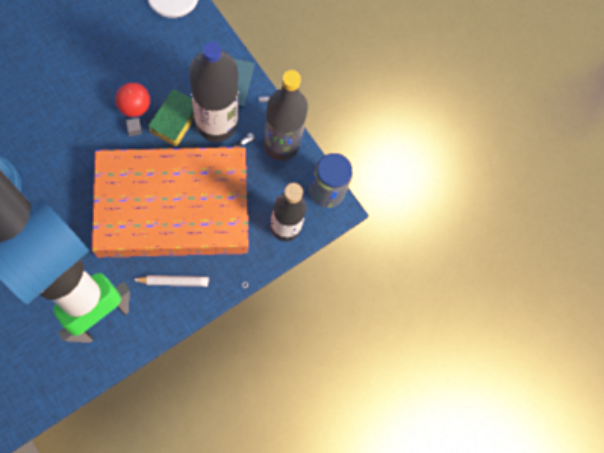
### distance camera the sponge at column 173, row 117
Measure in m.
1.5 metres

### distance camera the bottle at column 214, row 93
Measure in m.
1.3 metres

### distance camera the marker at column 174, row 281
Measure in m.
1.5 metres

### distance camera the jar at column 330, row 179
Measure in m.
1.4 metres

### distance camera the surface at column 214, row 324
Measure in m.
2.3 metres

